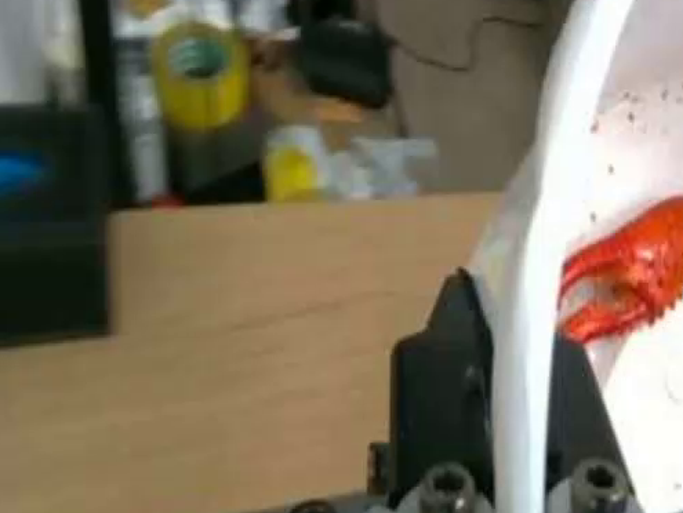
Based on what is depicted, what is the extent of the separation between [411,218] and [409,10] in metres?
1.947

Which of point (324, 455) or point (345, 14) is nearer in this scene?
point (324, 455)

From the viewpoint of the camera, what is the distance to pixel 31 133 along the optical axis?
590mm

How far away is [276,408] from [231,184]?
0.443 meters

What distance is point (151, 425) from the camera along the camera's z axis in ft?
1.823

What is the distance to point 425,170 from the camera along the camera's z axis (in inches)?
81.33

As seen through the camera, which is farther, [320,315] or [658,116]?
[320,315]

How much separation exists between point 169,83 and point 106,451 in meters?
0.493

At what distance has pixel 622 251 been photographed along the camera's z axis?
18.6 cm

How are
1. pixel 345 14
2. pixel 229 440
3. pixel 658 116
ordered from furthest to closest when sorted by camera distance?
1. pixel 345 14
2. pixel 229 440
3. pixel 658 116

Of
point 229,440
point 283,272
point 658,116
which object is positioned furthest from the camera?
point 283,272

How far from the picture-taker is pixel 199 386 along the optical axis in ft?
1.916

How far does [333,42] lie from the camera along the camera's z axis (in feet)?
7.096

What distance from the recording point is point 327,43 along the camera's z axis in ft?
7.081

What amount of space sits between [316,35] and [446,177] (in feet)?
1.722

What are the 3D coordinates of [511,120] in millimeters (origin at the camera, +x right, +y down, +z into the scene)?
(581, -347, 2288)

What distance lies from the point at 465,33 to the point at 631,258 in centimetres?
247.6

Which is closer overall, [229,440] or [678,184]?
[678,184]

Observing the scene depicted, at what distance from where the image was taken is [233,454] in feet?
1.804

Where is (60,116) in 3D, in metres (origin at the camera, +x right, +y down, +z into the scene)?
(-0.234, -0.087, 0.603)

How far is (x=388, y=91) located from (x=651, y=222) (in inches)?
77.03

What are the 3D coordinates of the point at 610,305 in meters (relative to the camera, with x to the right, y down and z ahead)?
(0.077, 0.010, 0.186)

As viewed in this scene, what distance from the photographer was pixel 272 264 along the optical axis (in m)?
0.674
